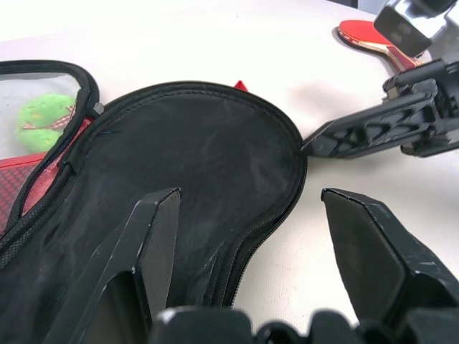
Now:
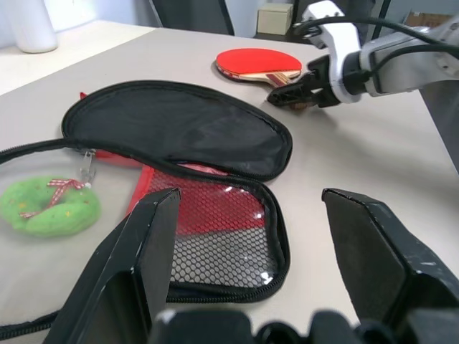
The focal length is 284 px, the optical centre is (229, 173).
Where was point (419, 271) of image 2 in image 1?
on the gripper
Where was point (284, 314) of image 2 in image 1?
hidden
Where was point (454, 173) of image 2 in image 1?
out of view
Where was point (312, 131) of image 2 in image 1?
hidden
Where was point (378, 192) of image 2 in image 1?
out of view
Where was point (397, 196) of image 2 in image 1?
out of view
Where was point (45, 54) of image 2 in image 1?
out of view
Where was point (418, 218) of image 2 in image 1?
out of view
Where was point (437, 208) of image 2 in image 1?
out of view
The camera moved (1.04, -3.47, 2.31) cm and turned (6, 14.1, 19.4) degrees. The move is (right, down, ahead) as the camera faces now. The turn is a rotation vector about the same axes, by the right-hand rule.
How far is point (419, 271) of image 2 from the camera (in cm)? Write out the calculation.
In image 1: it moves with the camera, so can't triangulate
Depth ~ 5.9 cm
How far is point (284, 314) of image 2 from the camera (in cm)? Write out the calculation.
In image 1: hidden, so can't triangulate
Depth ~ 18.3 cm
